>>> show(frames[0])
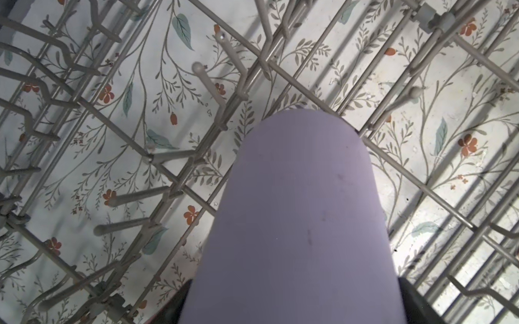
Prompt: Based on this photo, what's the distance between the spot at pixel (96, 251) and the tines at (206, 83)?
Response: approximately 18.2 centimetres

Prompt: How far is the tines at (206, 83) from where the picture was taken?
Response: approximately 22.8 centimetres

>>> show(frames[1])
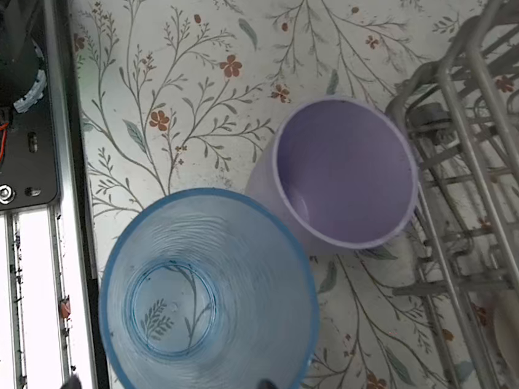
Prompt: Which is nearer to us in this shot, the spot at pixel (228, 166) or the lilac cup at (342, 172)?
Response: the lilac cup at (342, 172)

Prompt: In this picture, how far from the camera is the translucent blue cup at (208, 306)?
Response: approximately 29.0 centimetres

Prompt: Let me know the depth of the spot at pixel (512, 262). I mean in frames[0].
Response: approximately 17.8 centimetres

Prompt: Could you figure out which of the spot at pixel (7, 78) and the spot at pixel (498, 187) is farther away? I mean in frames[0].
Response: the spot at pixel (7, 78)

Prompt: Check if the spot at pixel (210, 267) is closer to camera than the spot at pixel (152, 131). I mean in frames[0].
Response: yep

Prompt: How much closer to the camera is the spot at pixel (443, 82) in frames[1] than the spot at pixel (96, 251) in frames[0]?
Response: 5.6 centimetres

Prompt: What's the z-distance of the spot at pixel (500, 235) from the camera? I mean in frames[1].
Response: approximately 20.8 centimetres

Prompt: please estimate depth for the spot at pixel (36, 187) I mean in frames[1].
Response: approximately 26.7 centimetres

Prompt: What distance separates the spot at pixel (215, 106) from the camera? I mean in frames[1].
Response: approximately 33.1 centimetres

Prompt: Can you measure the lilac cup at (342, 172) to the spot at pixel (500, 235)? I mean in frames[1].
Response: approximately 9.1 centimetres

